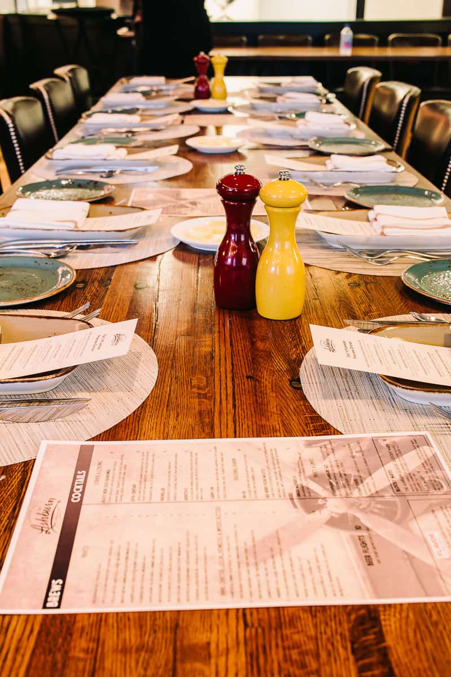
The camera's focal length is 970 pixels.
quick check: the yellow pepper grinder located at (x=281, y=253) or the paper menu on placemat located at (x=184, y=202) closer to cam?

the yellow pepper grinder

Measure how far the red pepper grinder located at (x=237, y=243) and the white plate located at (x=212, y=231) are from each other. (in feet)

1.0 ft

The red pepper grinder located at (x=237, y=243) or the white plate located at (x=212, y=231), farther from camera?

the white plate

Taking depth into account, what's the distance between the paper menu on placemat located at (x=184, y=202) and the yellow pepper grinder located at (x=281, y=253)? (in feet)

2.0 ft

